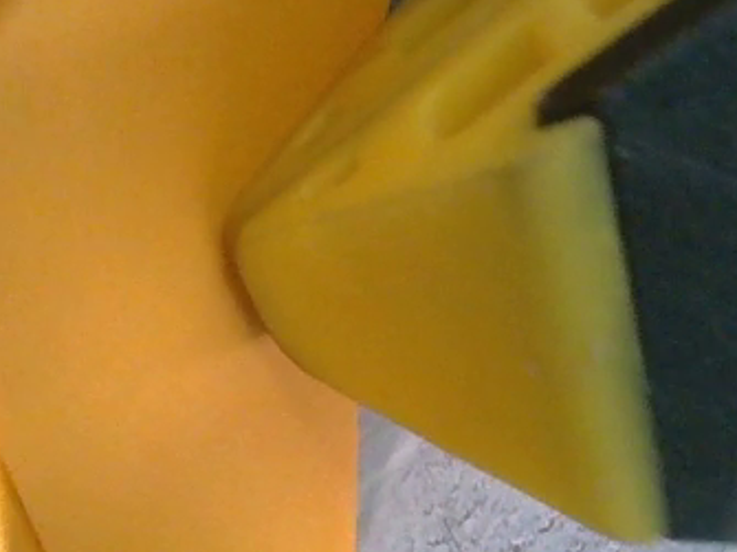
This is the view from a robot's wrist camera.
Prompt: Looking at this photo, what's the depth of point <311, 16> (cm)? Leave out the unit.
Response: 9

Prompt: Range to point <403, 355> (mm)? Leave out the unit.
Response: 69

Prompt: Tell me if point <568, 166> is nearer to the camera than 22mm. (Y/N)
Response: N

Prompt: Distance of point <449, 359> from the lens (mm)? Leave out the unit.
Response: 65

